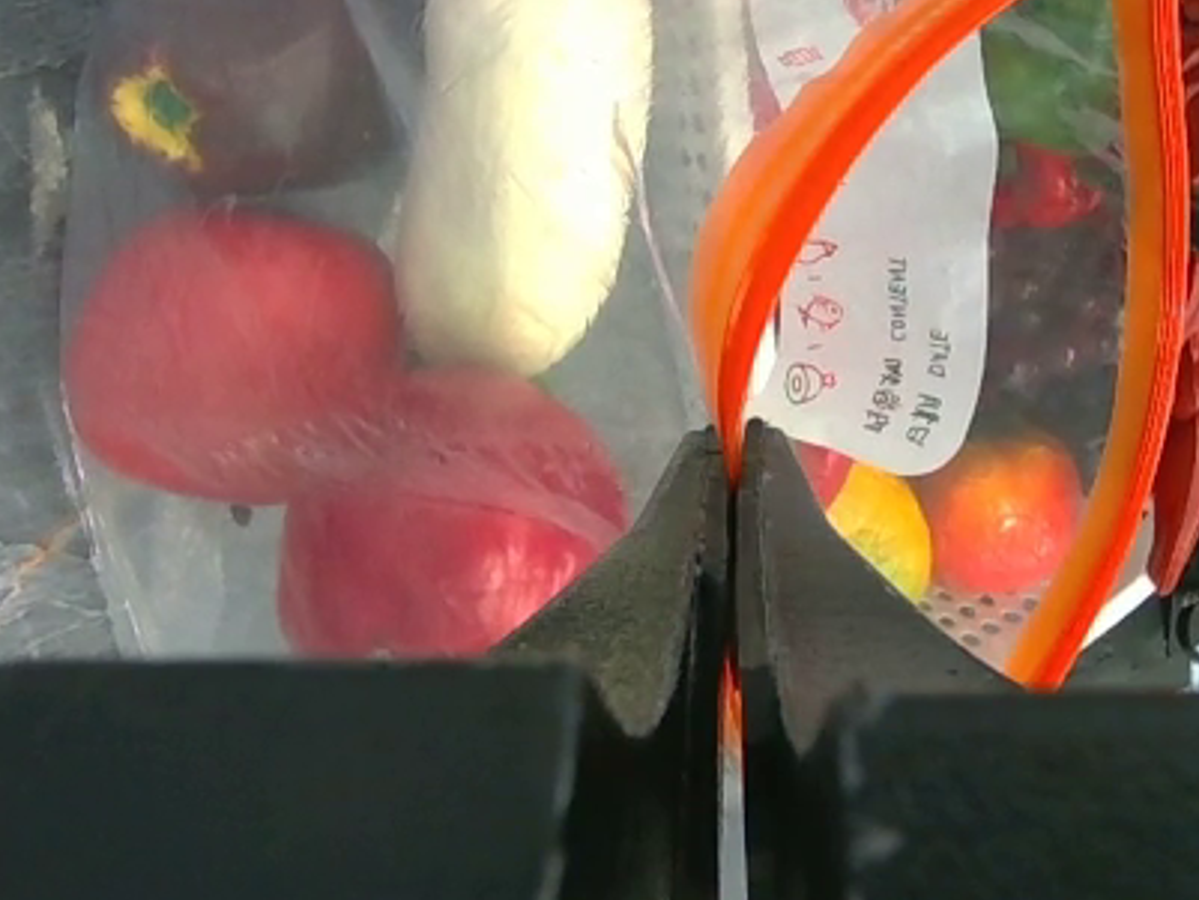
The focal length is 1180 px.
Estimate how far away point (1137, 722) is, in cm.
3.3
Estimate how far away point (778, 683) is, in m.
0.07
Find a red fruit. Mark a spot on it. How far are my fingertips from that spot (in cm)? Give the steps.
Where the fingertips would meet: pixel (733, 450), depth ≈ 14.9 cm
Red fruit: pixel (234, 336), depth ≈ 25.1 cm
Ahead = object depth - fingertip depth = 25.1 - 14.9 = 10.2 cm
Right of the fingertips ≈ -10.8 cm
Down from the fingertips ≈ -1.1 cm
Straight-line distance = √(ahead² + right² + down²) = √(10.2² + (-10.8)² + (-1.1)²) = 14.9 cm
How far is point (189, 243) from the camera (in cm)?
25.6
